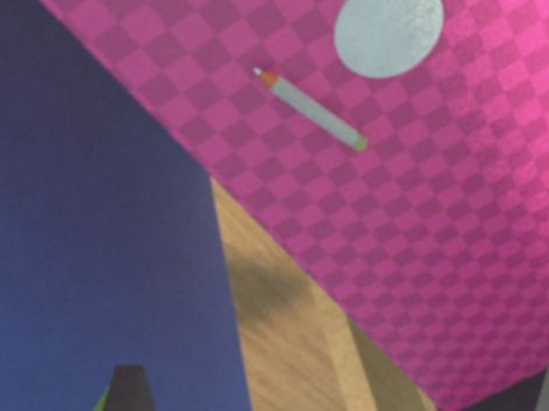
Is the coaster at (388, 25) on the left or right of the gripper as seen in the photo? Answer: Right
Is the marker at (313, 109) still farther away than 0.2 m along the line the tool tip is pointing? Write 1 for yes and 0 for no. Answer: 1
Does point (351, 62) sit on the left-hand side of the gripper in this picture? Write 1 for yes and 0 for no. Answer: 0
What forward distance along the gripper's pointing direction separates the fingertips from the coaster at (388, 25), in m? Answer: About 0.430 m
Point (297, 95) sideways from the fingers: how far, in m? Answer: 0.015 m left
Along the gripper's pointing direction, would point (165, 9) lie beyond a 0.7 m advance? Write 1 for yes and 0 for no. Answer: 0
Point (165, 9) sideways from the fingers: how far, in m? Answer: 0.111 m left
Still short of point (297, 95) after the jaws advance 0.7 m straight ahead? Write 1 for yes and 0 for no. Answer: 0
